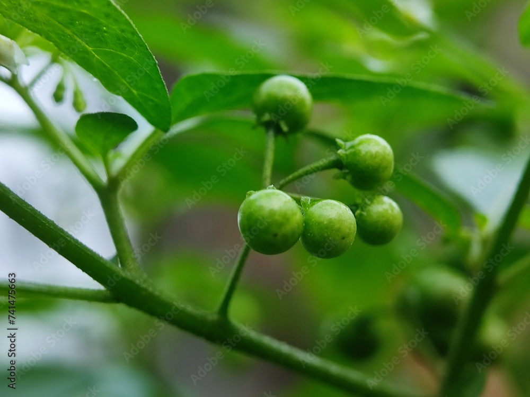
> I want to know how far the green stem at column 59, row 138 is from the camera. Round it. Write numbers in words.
Ten centimetres.
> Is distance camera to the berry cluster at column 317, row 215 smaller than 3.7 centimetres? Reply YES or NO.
NO.
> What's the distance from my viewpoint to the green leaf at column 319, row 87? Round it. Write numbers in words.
Eleven centimetres.
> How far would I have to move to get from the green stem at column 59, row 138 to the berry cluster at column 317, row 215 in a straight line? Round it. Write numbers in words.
Three centimetres.
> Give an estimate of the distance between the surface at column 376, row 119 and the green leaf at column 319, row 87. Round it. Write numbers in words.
Five centimetres.
